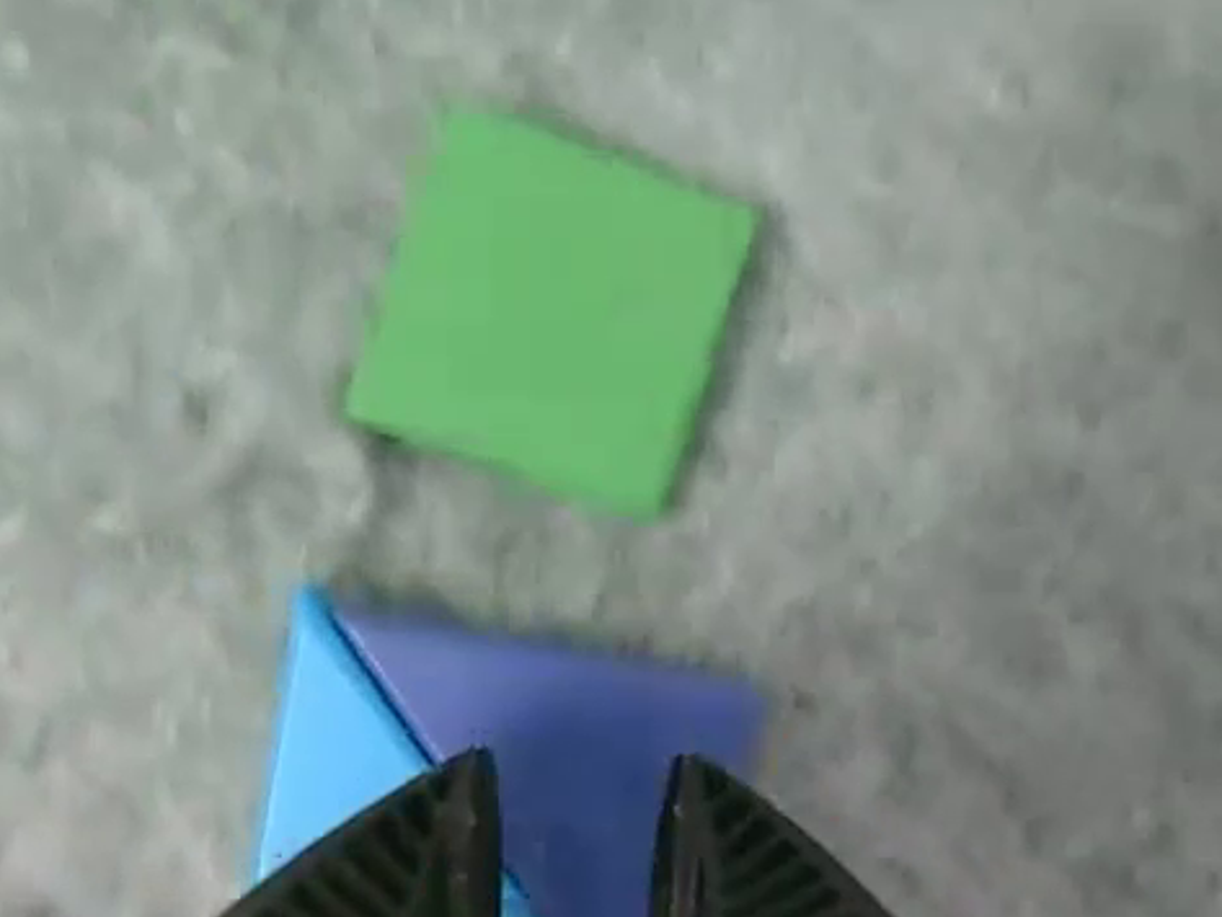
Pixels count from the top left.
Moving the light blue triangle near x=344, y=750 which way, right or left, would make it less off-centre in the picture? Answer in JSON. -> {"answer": "right"}
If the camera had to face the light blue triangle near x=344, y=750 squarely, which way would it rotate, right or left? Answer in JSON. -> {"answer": "left"}
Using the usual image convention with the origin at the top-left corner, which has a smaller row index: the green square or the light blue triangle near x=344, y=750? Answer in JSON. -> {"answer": "the green square"}
